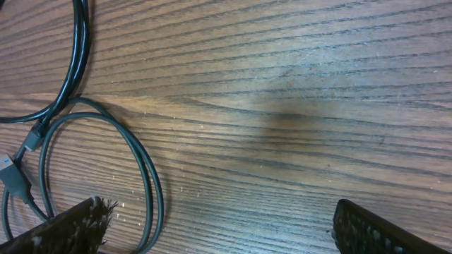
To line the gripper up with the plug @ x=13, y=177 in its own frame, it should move 7.5 in left and 2.2 in down.
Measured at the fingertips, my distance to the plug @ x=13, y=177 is 8.6 in.
